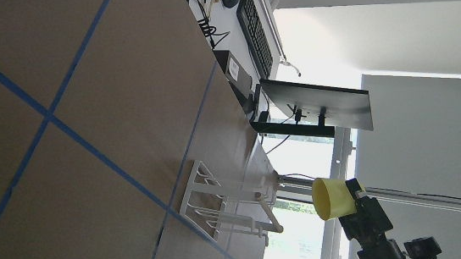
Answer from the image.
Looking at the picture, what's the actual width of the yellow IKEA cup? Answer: 7.8 centimeters
